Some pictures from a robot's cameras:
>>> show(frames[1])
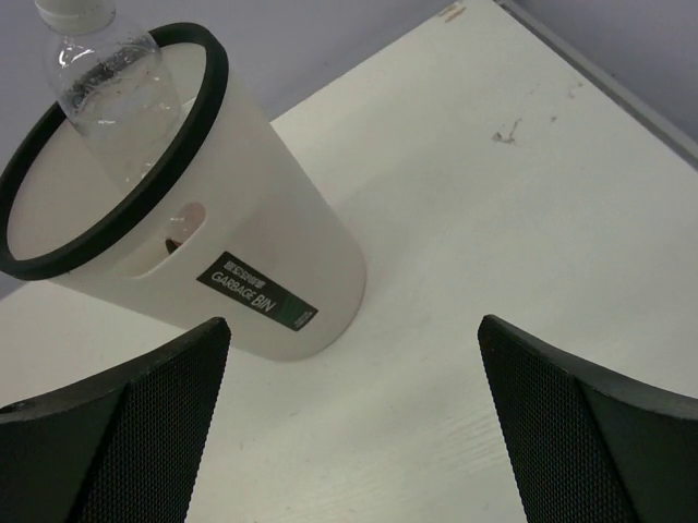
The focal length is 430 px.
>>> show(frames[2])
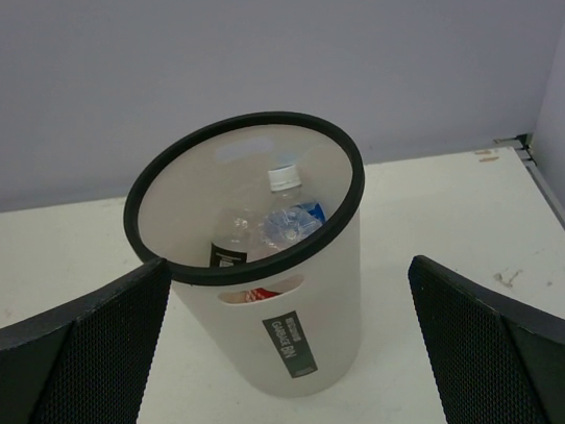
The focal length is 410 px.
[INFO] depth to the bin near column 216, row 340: 14.7 inches.
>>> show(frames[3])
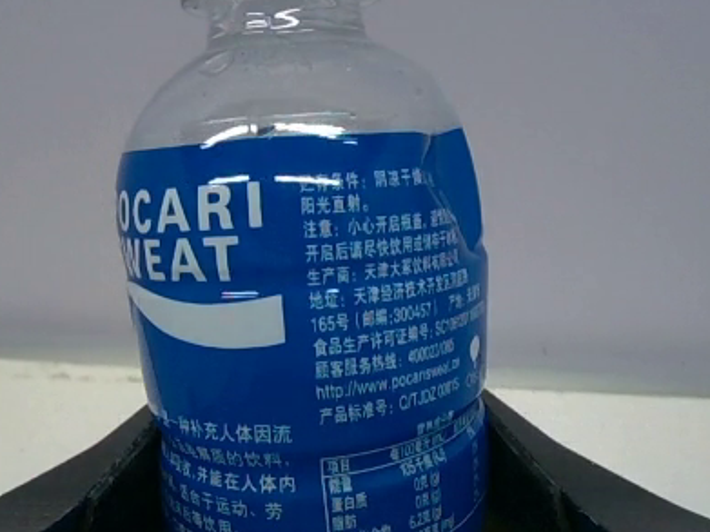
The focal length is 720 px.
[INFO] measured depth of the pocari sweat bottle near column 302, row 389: 3.7 inches.
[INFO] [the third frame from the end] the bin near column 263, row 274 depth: 11.5 inches.
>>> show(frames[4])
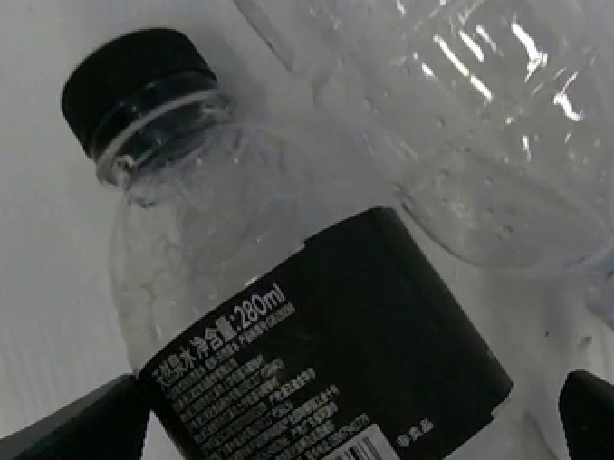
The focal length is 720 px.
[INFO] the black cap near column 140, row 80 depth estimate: 5.8 inches.
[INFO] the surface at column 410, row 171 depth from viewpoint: 6.2 inches.
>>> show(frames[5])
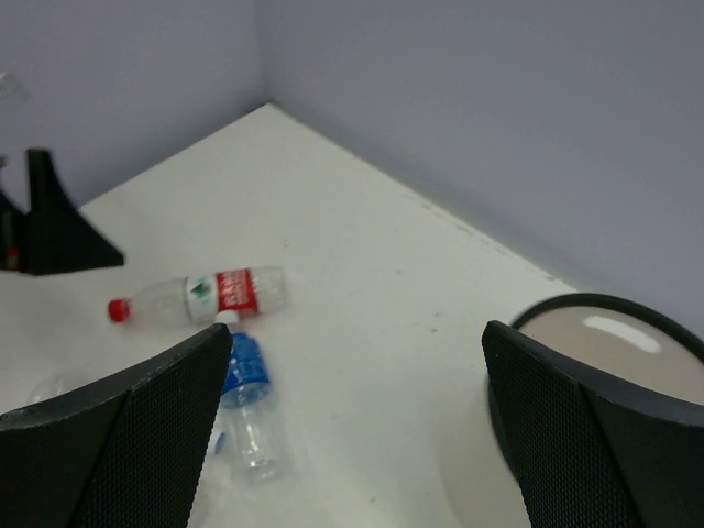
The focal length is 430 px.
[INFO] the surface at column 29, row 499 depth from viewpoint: 2.4 inches.
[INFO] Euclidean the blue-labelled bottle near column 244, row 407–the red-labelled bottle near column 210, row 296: 5.7 inches.
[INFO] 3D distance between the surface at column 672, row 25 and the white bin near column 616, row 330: 12.4 inches.
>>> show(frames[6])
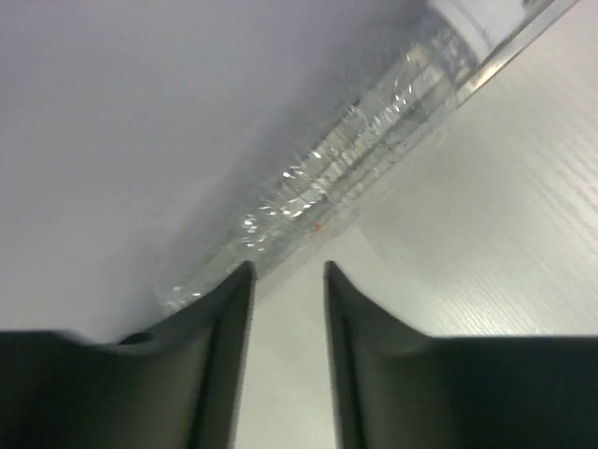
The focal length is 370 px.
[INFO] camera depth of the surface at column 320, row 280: 8.7 inches.
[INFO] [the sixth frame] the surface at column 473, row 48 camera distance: 6.1 inches.
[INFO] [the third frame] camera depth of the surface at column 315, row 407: 3.7 inches.
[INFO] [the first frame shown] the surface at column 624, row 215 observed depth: 13.8 inches.
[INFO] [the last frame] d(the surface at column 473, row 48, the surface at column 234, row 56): 4.8 inches.
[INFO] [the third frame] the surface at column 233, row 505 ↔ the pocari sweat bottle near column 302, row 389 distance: 0.8 inches.
